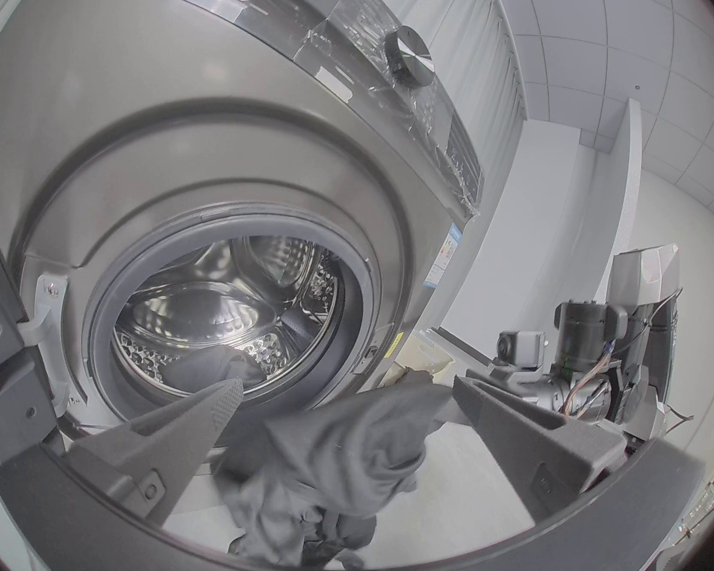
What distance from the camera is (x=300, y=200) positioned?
0.550ft

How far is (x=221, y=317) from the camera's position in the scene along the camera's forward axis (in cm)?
48.4

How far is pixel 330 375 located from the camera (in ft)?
1.104

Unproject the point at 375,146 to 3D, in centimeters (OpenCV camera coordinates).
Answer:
(1.7, -11.9, 17.2)

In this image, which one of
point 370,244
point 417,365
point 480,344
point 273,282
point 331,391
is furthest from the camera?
point 480,344

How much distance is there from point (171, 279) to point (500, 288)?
260.0 centimetres

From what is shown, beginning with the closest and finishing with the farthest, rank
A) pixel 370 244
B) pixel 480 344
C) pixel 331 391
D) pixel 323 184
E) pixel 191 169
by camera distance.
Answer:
pixel 191 169 < pixel 323 184 < pixel 370 244 < pixel 331 391 < pixel 480 344

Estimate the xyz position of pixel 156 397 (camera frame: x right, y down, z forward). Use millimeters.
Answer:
(-248, 147, 202)

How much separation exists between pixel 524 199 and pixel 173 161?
9.338 feet

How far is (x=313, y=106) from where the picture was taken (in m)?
0.123

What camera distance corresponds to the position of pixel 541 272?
198.7 centimetres

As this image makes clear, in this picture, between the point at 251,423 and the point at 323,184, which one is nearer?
the point at 323,184

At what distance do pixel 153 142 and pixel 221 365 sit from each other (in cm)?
36.4

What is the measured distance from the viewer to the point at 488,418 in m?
0.073

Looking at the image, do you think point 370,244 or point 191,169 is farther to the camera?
point 370,244

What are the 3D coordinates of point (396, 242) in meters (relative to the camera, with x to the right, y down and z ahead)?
(0.048, -0.052, 0.267)

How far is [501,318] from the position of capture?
2148 millimetres

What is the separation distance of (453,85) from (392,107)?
52.35 inches

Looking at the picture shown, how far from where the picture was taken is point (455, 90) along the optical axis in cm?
95.1

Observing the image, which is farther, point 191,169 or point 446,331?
point 446,331

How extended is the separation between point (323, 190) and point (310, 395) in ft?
0.984

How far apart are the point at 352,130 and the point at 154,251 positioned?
16.5cm

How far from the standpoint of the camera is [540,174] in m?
1.890
